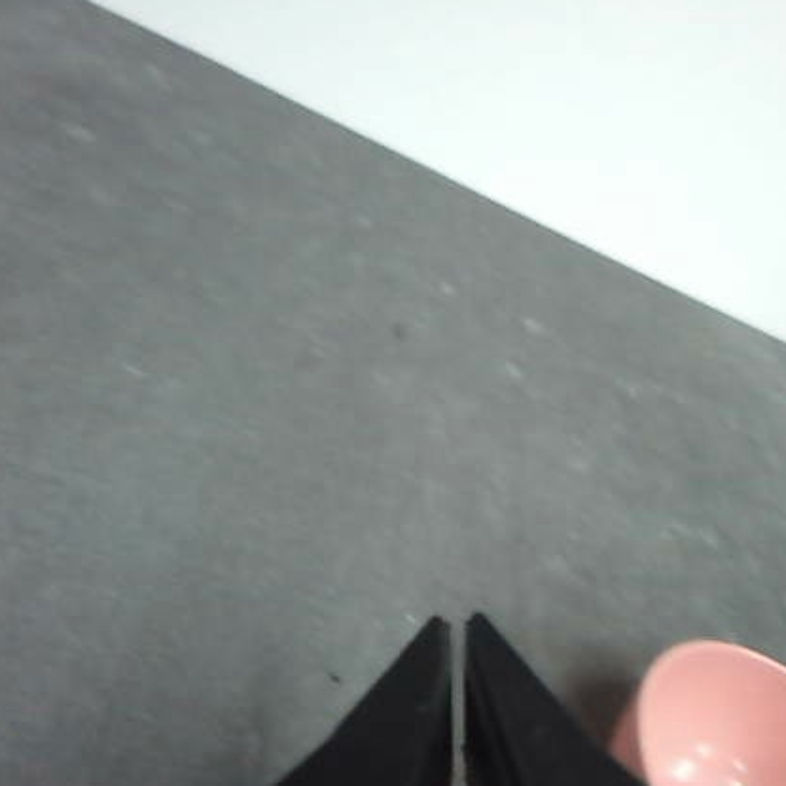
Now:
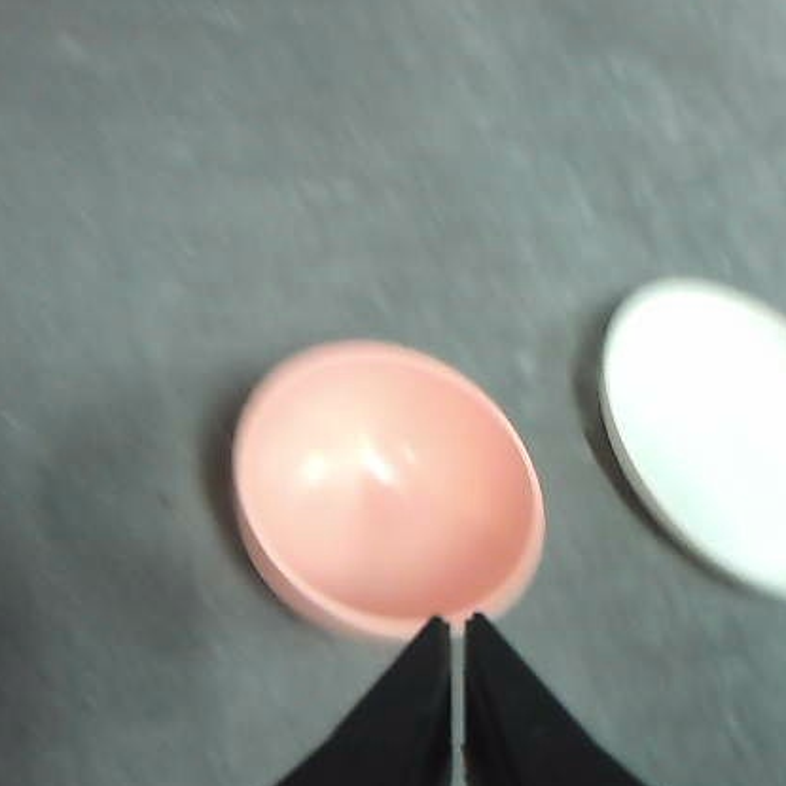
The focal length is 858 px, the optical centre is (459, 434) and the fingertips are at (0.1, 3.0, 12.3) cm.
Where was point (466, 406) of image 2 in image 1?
out of view
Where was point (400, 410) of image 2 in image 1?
[778, 731]
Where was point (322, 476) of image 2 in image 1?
[681, 775]
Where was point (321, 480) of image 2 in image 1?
[683, 779]
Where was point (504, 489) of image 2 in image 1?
out of view
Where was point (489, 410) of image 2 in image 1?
out of view
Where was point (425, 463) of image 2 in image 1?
out of view
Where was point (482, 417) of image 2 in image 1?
out of view
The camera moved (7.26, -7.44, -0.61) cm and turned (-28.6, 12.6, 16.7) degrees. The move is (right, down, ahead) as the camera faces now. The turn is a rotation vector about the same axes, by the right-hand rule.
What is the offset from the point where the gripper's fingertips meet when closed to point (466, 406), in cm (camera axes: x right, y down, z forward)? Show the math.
In image 1: out of view, so can't triangulate
Depth by eye: about 35.9 cm
Right of the camera = (x - centre x) * depth / focal length = (466 - 459) * 35.9 / 858 = 0.3 cm
Down from the camera = (y - centre y) * depth / focal length = (406 - 434) * 35.9 / 858 = -1.2 cm
Offset = (right, down, depth) - fingertips = (0.3, -1.2, 35.9) - (0.1, 3.0, 12.3) = (0.2, -4.2, 23.6) cm
Between the fingers? no
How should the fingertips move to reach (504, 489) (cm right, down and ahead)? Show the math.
In image 1: out of view, so can't triangulate
Depth by eye: about 35.6 cm
Right of the camera = (x - centre x) * depth / focal length = (504 - 459) * 35.6 / 858 = 1.9 cm
Down from the camera = (y - centre y) * depth / focal length = (489 - 434) * 35.6 / 858 = 2.3 cm
Offset = (right, down, depth) - fingertips = (1.9, 2.3, 35.6) - (0.1, 3.0, 12.3) = (1.8, -0.7, 23.3) cm
Between the fingers? no
